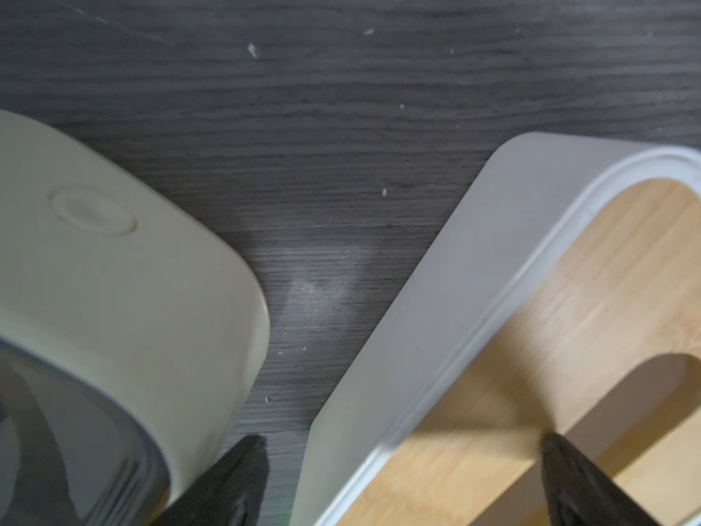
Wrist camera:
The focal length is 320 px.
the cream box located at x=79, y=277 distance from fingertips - 8.9 centimeters
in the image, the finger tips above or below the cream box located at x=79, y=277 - below
